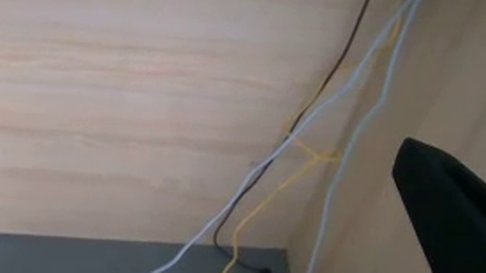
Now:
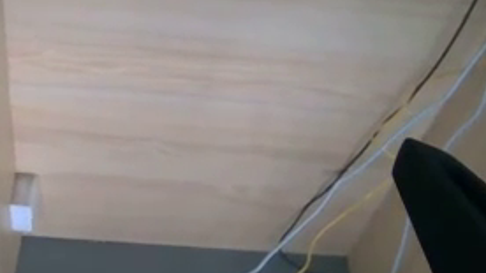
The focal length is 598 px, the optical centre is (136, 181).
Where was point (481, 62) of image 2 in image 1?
[384, 50]
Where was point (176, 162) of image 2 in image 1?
[102, 156]
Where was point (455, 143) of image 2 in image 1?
[362, 130]
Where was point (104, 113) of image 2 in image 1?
[23, 106]
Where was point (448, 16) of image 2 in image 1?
[348, 4]
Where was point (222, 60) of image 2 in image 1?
[131, 52]
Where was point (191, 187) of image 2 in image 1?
[120, 180]
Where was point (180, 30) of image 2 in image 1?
[84, 22]
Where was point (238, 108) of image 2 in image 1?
[154, 100]
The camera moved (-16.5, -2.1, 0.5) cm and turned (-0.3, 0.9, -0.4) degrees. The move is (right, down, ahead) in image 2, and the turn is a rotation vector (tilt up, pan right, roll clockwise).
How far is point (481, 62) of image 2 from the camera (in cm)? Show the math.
Match in image 1: (384, 50)
Lens distortion: small
Corrected for the turn = (384, 50) rotated by (0.3, -0.9, 0.4) degrees = (374, 49)
Disparity in x = 374 - 481 = -107 px
Pixels from centre = 374 - 136 = 238 px
Depth = (focal length × move right - pixels from centre × move ahead) / disparity = (598 × (-16.5) - 238 × 0.5) / (-107) = (-9867 - 119) / (-107) = -9986 / (-107) = 93.3 cm
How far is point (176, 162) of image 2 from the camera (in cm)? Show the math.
Match in image 1: (102, 156)
Lens distortion: small
Corrected for the turn = (102, 156) rotated by (0.3, -0.9, 0.4) degrees = (93, 153)
Disparity in x = 93 - 176 = -83 px
Pixels from centre = 93 - 136 = -43 px
Depth = (focal length × move right - pixels from centre × move ahead) / disparity = (598 × (-16.5) - (-43) × 0.5) / (-83) = (-9867 - (-21.5)) / (-83) = -9845.5 / (-83) = 118.6 cm
